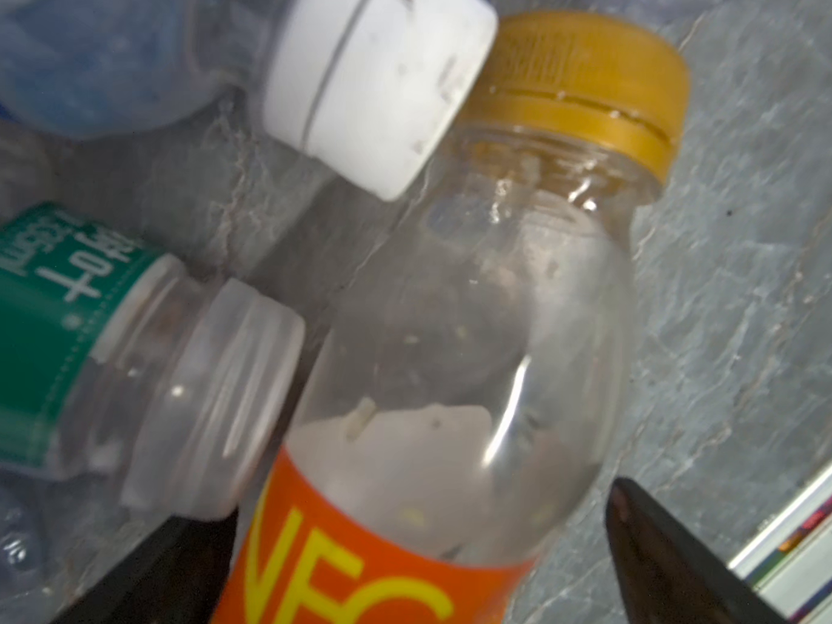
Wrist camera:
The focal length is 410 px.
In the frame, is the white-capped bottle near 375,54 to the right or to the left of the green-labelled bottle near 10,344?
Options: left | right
right
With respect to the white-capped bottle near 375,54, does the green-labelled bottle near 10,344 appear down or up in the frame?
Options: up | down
down
